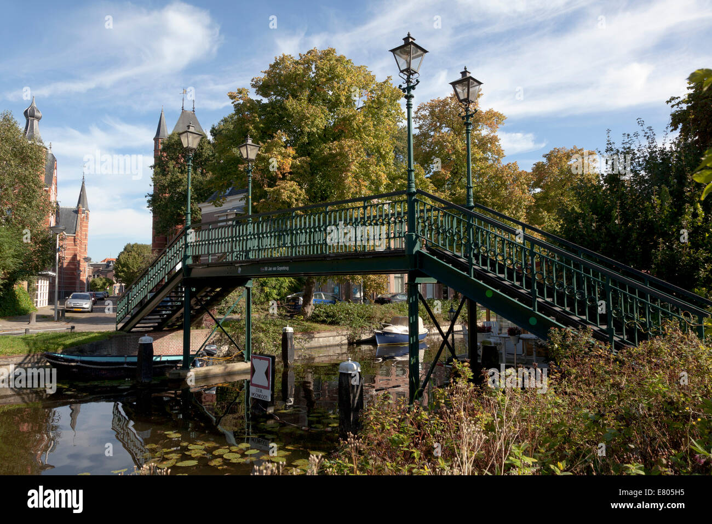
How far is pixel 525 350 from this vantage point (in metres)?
15.4

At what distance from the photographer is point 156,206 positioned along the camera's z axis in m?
38.9

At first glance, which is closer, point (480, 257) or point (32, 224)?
point (480, 257)

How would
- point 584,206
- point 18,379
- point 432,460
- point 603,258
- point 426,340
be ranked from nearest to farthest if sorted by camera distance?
1. point 432,460
2. point 603,258
3. point 584,206
4. point 18,379
5. point 426,340

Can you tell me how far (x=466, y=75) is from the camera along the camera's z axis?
9.68 meters

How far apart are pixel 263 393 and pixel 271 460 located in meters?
2.39

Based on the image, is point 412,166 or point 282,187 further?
point 282,187

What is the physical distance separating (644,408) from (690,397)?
1.19 feet

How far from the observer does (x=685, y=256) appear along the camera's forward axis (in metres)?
9.04

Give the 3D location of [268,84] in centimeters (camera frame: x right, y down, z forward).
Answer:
(-406, -819, 2131)

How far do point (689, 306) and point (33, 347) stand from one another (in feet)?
54.7

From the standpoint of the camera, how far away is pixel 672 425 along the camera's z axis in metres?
3.94

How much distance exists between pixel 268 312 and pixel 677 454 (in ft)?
54.1

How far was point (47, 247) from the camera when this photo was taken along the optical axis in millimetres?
31016

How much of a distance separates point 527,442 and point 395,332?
19.7 metres

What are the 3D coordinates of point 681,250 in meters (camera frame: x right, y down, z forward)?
(6.43, -0.22, 9.12)

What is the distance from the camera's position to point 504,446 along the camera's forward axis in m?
4.48

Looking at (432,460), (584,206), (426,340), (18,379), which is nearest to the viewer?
(432,460)

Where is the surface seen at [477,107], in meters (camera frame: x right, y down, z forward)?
(8.01, -10.13, 30.30)

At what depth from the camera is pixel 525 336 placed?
48.7 feet

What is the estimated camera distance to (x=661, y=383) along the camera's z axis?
4.21m

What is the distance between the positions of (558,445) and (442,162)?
25880 mm

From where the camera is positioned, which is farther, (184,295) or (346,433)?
(184,295)
